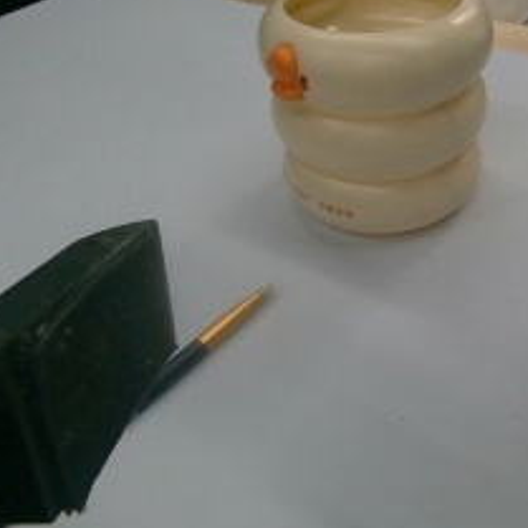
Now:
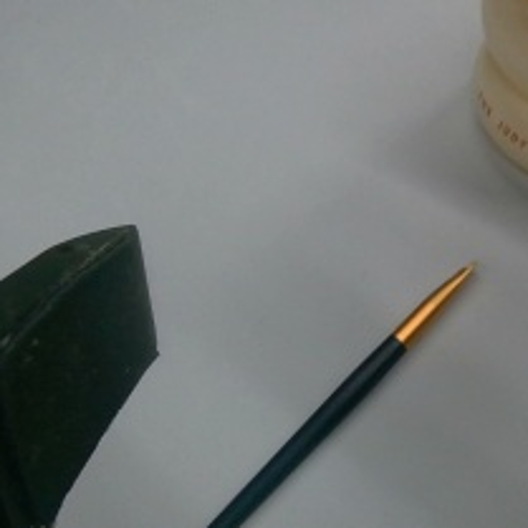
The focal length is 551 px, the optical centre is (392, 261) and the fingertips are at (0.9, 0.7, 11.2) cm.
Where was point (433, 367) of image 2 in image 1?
[228, 362]
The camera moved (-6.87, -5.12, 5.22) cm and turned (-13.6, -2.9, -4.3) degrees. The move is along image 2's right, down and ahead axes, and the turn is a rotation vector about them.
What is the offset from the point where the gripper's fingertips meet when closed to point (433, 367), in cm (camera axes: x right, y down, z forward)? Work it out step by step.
In image 1: (228, 362)
Lens distortion: small
Corrected for the turn = (228, 362) rotated by (13.6, 2.9, 4.3) degrees = (258, 219)
Parallax in x = 258 - 433 = -175 px
Pixels from centre = 258 - 392 = -134 px
Depth = (focal length * move right - pixels from centre * move ahead) / parallax = (551 * (-6.87) - (-134) * 5.22) / (-175) = (-3785.37 - (-699.48)) / (-175) = -3085.89 / (-175) = 17.6 cm
Right of the camera = (x - centre x) * depth / focal length = (433 - 392) * 17.6 / 551 = 1.3 cm
Down from the camera = (y - centre y) * depth / focal length = (367 - 261) * 17.6 / 551 = 3.4 cm
From the fingertips = (right, down, depth) - fingertips = (1.3, 3.4, 17.6) - (0.9, 0.7, 11.2) = (0.4, 2.7, 6.4) cm
Between the fingers? no
